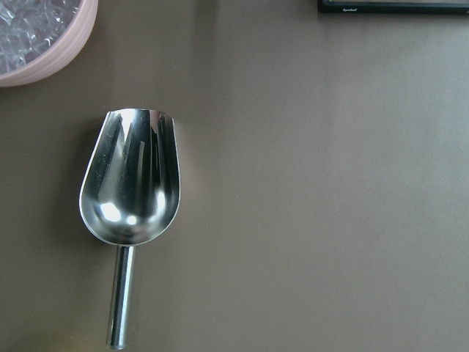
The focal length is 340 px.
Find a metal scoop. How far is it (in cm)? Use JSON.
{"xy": [129, 193], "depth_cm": 35.5}
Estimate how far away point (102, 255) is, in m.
0.373
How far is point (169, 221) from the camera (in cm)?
33.7
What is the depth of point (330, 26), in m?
0.395
